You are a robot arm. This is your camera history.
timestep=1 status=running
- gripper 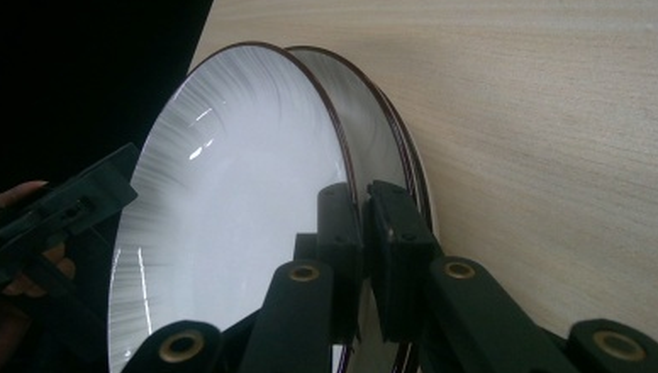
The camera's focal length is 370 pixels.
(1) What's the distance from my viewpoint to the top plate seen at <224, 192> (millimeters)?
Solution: 212mm
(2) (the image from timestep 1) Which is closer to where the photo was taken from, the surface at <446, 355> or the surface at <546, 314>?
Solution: the surface at <446, 355>
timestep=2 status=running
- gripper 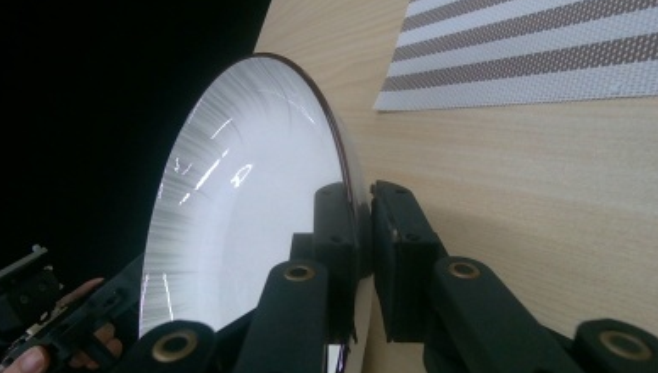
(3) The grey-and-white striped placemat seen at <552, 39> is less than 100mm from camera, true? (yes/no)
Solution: no
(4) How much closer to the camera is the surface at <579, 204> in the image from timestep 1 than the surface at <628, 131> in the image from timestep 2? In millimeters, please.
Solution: 34mm
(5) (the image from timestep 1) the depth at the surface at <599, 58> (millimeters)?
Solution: 106mm
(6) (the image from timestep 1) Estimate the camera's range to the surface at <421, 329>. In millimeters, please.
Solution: 74mm
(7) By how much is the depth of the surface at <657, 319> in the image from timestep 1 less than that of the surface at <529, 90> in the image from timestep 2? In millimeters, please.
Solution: 82mm
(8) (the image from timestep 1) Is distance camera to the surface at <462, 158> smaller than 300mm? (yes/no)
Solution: yes
